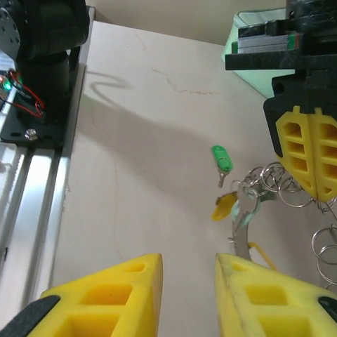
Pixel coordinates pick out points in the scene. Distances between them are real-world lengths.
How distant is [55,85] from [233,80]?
0.34 metres

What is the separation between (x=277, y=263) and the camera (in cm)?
30.4

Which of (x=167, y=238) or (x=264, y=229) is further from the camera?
(x=264, y=229)

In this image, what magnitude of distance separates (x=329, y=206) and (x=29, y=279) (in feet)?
1.22

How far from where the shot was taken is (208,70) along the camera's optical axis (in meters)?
0.54

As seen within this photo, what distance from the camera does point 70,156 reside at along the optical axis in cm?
34.3

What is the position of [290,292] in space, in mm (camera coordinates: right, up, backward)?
(30, -30, -65)

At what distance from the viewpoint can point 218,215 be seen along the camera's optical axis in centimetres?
32.4

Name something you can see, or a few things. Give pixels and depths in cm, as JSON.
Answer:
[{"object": "green key", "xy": [221, 158], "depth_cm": 38.3}]

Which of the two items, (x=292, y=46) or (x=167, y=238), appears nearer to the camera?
(x=292, y=46)

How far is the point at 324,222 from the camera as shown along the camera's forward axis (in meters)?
0.36

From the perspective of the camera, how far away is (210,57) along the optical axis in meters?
0.58

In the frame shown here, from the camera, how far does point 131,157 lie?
1.181ft

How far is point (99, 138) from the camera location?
1.207 ft

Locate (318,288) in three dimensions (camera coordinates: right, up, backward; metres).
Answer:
(0.037, -0.030, -0.066)

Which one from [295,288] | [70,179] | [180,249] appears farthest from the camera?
[70,179]

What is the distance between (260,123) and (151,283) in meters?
0.44

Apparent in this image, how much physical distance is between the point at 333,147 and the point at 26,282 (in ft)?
0.85
